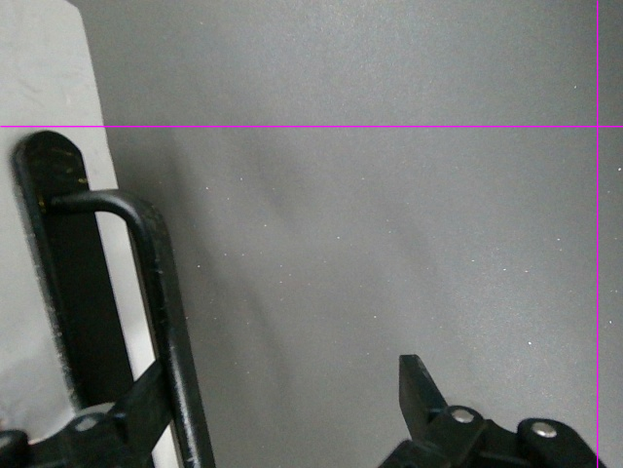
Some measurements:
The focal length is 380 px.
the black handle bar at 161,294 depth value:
12.3 cm
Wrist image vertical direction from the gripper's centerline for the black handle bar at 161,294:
up
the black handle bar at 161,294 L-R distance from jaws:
left 4.0 cm
